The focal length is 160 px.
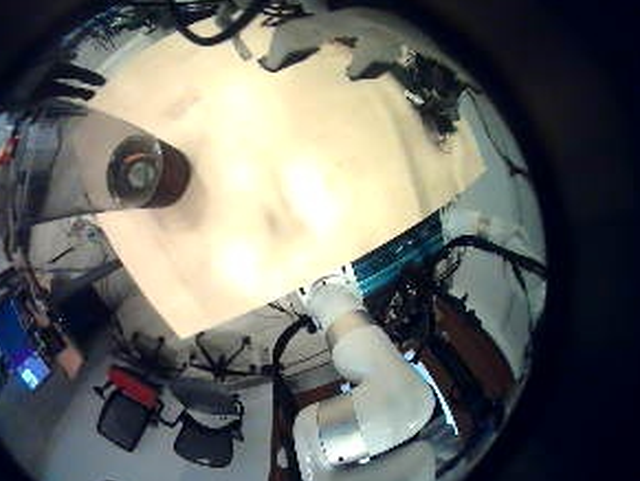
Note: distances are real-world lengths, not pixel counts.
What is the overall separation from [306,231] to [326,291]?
138 millimetres

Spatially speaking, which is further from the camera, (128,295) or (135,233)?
(128,295)

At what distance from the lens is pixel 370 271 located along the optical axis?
42.7 cm

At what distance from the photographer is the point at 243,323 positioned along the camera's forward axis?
1073 mm

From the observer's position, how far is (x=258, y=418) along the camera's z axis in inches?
30.76

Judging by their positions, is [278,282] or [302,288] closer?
[278,282]

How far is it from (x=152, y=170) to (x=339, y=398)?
0.358 m

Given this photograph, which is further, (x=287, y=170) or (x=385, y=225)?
(x=385, y=225)

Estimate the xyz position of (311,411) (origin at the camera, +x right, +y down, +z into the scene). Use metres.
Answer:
(0.012, 0.199, 0.137)

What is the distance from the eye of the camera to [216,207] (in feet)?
0.813

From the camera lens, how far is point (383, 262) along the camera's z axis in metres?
0.432

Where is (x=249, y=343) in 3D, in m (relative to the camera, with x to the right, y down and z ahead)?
(-0.524, 0.856, 1.095)

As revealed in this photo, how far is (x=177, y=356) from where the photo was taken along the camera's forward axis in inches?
35.56

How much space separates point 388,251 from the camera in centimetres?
43.0

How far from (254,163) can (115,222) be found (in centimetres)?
33.0

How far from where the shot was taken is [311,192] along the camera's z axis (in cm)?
29.6

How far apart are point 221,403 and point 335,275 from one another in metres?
1.109

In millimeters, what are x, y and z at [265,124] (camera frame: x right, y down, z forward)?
(-75, -208, 252)

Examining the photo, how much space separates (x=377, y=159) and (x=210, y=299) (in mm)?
442

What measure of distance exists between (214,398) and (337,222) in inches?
46.34

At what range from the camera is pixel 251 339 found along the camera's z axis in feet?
3.669
